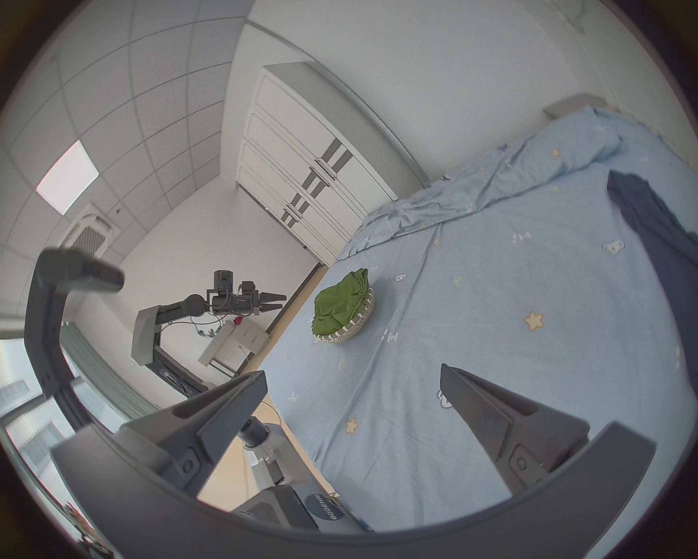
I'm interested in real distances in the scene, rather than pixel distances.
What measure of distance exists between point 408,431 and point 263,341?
3.301m

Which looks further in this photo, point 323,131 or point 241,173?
point 241,173

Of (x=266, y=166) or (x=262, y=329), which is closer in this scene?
(x=266, y=166)

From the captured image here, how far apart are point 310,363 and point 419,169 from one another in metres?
1.747

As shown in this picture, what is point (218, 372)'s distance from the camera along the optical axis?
2.679 metres

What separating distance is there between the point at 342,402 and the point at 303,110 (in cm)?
171.5

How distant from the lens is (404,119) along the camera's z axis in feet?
4.013

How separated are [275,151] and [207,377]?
352.6 centimetres

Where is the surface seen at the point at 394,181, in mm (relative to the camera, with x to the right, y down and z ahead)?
(363, -767, 1347)

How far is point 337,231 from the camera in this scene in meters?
2.020

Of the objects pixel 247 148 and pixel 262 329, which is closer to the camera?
pixel 247 148

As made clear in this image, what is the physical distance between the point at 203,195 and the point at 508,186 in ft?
14.543

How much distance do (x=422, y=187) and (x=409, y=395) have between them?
1.750m

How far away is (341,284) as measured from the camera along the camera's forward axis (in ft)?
2.384

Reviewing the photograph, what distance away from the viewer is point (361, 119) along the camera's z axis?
1.278 meters

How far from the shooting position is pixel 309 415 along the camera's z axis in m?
0.472

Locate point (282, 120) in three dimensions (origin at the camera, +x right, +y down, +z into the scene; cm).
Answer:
(-53.1, -130.1, 120.1)

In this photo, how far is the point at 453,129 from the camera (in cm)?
109.7

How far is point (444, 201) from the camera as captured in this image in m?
0.690

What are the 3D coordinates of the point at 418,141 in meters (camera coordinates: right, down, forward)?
(0.604, -1.177, 1.323)

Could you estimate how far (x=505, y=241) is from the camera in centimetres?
39.4

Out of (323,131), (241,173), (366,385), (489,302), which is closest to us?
(489,302)

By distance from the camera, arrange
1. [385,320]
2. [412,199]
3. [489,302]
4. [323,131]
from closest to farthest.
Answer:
1. [489,302]
2. [385,320]
3. [412,199]
4. [323,131]
